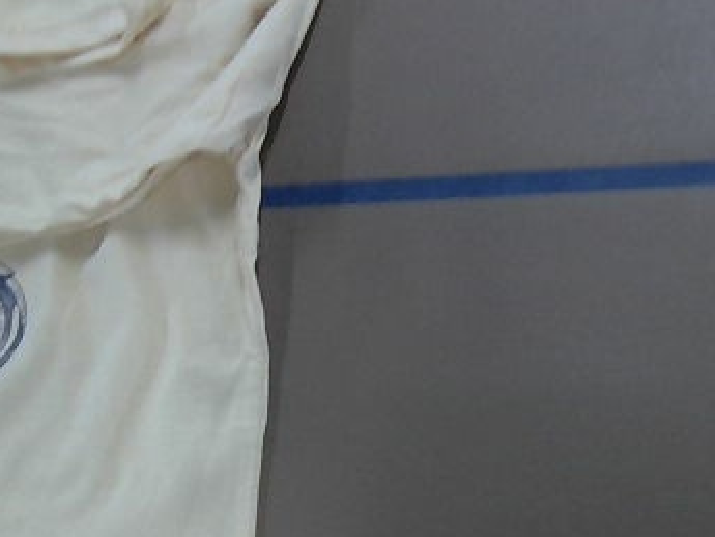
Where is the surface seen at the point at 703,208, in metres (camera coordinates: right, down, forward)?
(0.126, -0.022, 0.339)

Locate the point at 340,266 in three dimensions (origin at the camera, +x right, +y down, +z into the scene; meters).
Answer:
(-0.006, -0.001, 0.369)

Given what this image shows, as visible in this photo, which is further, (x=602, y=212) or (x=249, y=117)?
(x=249, y=117)

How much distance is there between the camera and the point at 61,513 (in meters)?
0.36

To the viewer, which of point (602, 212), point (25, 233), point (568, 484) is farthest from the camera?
point (25, 233)

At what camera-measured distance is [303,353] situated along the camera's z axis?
361 mm

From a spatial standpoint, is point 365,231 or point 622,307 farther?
point 365,231

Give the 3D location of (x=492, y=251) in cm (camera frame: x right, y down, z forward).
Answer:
(5.0, -0.6, 35.5)

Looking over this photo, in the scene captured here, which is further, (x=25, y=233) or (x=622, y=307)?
(x=25, y=233)

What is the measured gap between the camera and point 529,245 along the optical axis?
0.35 metres

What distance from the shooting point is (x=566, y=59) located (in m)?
0.37

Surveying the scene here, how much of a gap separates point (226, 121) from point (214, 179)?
0.03 meters

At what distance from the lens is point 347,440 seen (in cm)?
34.5

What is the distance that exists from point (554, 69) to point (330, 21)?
0.321ft

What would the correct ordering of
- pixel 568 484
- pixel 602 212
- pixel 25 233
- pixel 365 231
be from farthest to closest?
pixel 25 233
pixel 365 231
pixel 602 212
pixel 568 484

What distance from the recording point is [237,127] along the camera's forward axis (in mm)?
382

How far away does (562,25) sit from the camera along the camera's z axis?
0.38 meters

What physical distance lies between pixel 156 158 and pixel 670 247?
0.668ft

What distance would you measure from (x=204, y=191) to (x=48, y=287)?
0.07m

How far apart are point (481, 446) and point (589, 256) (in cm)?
8.0

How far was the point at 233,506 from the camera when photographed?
34.7 cm

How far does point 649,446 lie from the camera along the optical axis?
316 millimetres

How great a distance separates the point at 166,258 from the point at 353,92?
100 mm
